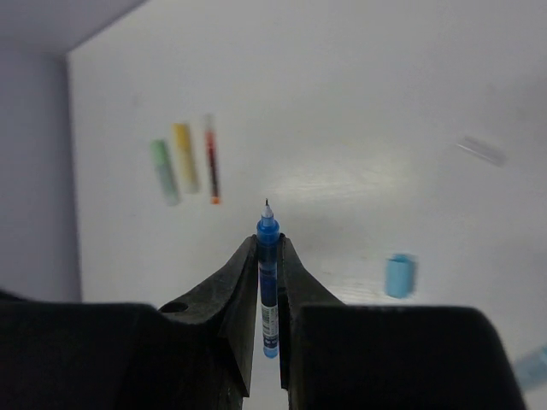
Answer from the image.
Which of the yellow marker seen at x=185, y=156 and pixel x=510, y=170 is the camera farther from?
The yellow marker seen at x=185, y=156.
Distance of the red pen seen at x=211, y=158 from the lens?
0.519 meters.
please estimate depth for the green marker seen at x=164, y=171
0.576 meters.
Let me know the depth of pixel x=234, y=343.
0.060 meters.
Find the distance between pixel x=443, y=190 and the camera.
0.344 meters.
